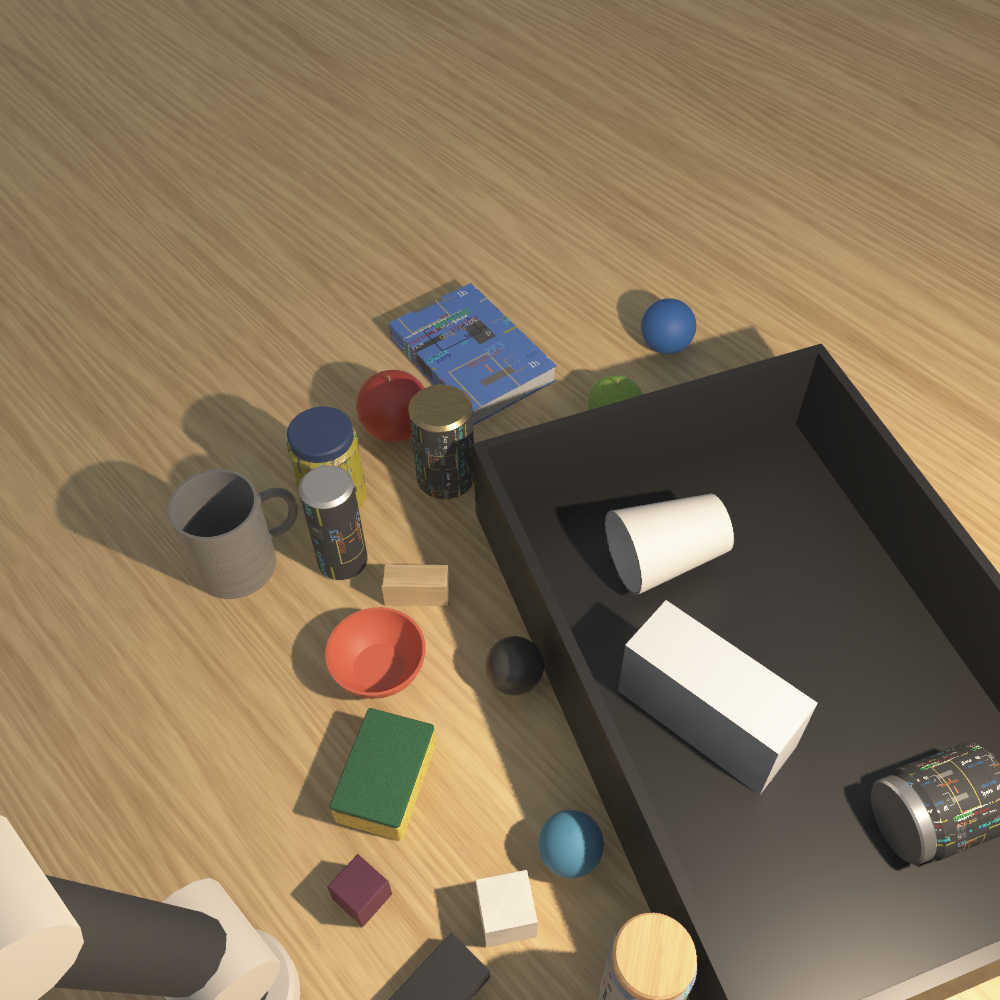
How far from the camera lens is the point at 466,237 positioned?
1475 millimetres

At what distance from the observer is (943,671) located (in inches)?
41.99

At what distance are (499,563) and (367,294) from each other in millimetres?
459

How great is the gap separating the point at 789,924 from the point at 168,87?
148.2 cm

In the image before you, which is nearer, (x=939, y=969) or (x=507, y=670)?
(x=939, y=969)

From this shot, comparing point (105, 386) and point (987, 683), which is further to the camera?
point (105, 386)

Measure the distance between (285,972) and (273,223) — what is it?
992 mm

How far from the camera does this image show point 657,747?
3.354ft

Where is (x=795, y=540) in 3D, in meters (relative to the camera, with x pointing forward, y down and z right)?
(1.163, 0.043, 0.316)

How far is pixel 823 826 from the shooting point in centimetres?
97.5

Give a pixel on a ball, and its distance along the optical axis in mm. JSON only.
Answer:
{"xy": [668, 326], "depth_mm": 1286}

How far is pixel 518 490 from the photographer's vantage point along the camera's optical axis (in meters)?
1.168

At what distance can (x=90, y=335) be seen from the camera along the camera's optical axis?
1.370 meters

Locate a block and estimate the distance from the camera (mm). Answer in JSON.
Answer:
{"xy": [714, 696], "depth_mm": 954}

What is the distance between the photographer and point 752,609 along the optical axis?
1112 millimetres

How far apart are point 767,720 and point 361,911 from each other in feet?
1.244

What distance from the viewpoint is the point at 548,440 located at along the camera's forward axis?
3.674 ft

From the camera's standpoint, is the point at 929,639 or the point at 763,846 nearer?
the point at 763,846

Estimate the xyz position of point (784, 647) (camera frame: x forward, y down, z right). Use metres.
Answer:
(1.085, 0.147, 0.283)
